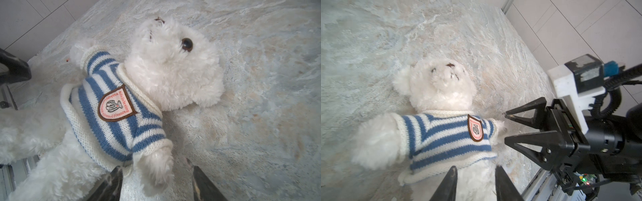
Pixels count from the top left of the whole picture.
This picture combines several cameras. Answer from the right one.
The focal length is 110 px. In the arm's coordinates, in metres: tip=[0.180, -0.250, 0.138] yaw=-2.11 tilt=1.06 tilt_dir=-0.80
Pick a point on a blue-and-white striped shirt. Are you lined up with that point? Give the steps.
Blue-and-white striped shirt: pixel (442, 137)
Where the gripper would land if it went straight down: (441, 176)
Offset right in the image: about -0.023 m
Offset up in the image: about 0.038 m
Image right, in the arm's axes = (cos(yaw), sin(yaw)) = (cos(-2.11), sin(-2.11)) = (-0.513, -0.858)
Image up, in the arm's axes = (-sin(yaw), cos(yaw)) = (0.858, -0.513)
Move = offset right * image right + offset up * image up = -0.023 * (-0.513, -0.858) + 0.038 * (0.858, -0.513) = (0.044, 0.000) m
New position = tip + move = (0.180, -0.250) + (0.044, 0.000) = (0.224, -0.250) m
Length of the move = sqrt(0.044^2 + 0.000^2) = 0.044 m
Lined up (within 0.02 m)? 0.044 >= 0.02, so no
